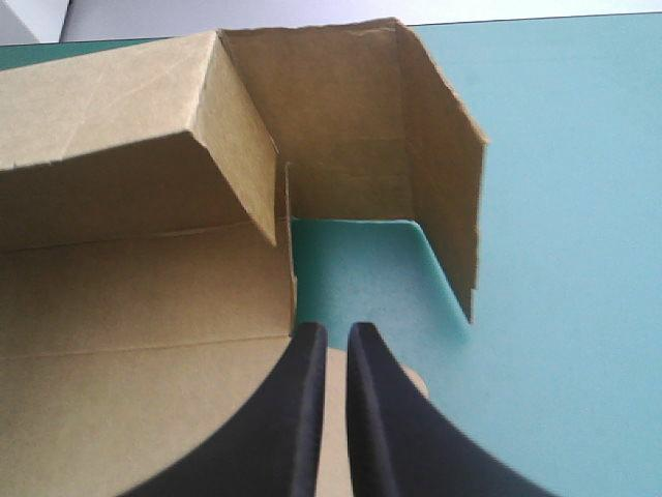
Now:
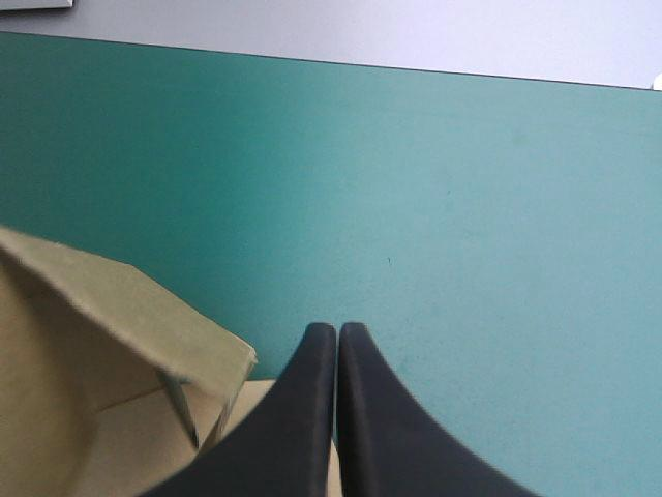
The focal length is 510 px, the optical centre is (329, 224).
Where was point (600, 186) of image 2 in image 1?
[558, 120]
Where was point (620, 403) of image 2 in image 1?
[604, 333]
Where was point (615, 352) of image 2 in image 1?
[593, 281]
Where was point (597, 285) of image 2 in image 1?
[565, 216]
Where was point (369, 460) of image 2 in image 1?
on the gripper
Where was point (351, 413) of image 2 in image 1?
on the gripper
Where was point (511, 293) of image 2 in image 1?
hidden
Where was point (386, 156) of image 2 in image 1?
hidden
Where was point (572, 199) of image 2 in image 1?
[530, 136]
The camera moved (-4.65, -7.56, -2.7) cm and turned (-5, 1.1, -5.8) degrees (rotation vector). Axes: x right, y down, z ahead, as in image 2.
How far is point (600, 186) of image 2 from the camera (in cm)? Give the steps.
Match in image 1: (558, 120)
Lens distortion: small
Corrected for the turn = (558, 120) rotated by (5, -1.1, 5.8) degrees = (562, 98)
Parallax in y = 98 − 186 = -88 px
Pixels from centre = 98 − 224 = -126 px
Depth = (focal length × move down − pixels from centre × move ahead) ÷ parallax = (510 × (-7.56) − (-126) × (-2.7)) ÷ (-88) = (-3855.6 − 340.2) ÷ (-88) = -4195.8 ÷ (-88) = 47.7 cm
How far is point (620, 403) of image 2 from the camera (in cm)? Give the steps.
Match in image 1: (604, 333)
Lens distortion: small
Corrected for the turn = (604, 333) rotated by (5, -1.1, 5.8) degrees = (577, 312)
Parallax in y = 312 − 403 = -91 px
Pixels from centre = 312 − 224 = 88 px
Depth = (focal length × move down − pixels from centre × move ahead) ÷ parallax = (510 × (-7.56) − 88 × (-2.7)) ÷ (-91) = (-3855.6 − (-237.6)) ÷ (-91) = -3618 ÷ (-91) = 39.8 cm
